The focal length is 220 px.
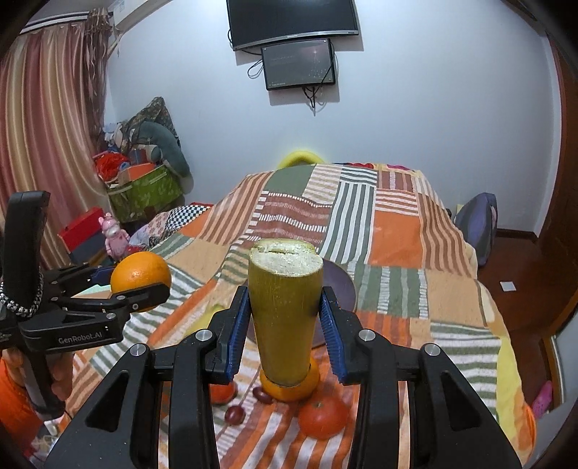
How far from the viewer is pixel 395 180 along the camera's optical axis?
1.899ft

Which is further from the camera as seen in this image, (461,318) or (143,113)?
(143,113)

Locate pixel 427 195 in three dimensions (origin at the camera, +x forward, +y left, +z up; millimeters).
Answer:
(524, -406, 122)

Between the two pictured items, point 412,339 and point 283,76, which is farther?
point 283,76

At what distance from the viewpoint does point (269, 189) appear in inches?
23.35

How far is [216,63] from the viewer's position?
1051mm

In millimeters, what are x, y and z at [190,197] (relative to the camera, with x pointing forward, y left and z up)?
(1711, 754, 346)

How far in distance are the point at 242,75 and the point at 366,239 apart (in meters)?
1.25

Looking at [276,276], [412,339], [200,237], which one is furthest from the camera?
[200,237]

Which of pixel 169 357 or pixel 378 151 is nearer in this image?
pixel 169 357

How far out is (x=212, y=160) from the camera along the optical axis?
1.48 metres

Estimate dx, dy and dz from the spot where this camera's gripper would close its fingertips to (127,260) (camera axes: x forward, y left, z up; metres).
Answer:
(0.040, 0.144, 0.017)

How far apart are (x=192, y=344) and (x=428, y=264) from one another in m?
0.43

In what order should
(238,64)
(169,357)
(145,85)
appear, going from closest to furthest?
(169,357) < (238,64) < (145,85)

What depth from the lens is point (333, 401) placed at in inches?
6.75

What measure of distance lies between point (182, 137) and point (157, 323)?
1508 mm

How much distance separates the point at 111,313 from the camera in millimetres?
105

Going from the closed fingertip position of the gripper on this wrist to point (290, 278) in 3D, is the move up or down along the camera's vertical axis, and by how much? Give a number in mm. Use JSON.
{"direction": "up", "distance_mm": 20}

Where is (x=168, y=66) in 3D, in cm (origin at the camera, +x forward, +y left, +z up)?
(109.0, 82.3, 124.4)

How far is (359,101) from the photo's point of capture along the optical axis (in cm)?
102.9

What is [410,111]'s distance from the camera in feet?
3.17

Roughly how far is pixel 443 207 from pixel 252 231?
553mm

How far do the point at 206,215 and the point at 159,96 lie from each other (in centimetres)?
139.7

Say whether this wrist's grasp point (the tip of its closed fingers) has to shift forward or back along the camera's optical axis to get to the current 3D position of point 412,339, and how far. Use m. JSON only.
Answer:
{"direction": "forward", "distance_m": 0.107}

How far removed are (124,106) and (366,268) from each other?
216.8cm

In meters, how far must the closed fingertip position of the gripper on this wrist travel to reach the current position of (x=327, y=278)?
0.25

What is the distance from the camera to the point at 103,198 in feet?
4.16
